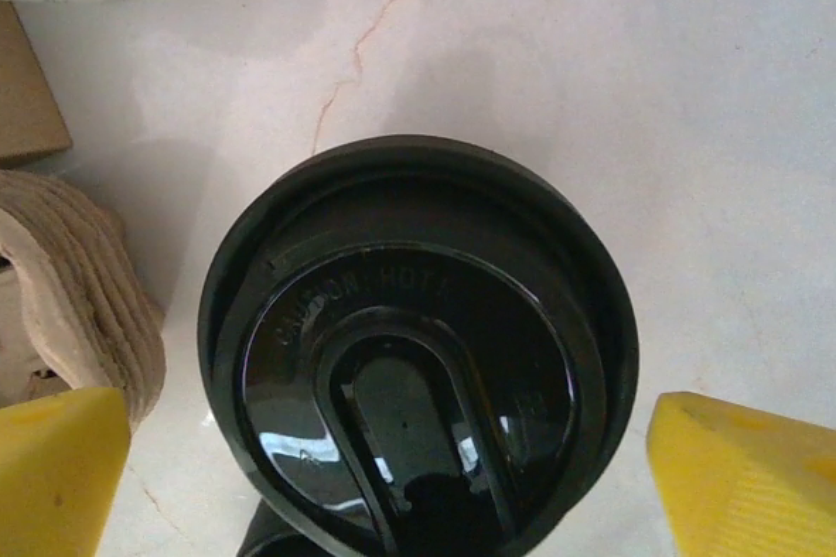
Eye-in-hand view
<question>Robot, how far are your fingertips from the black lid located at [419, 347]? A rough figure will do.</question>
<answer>roughly 13 mm</answer>
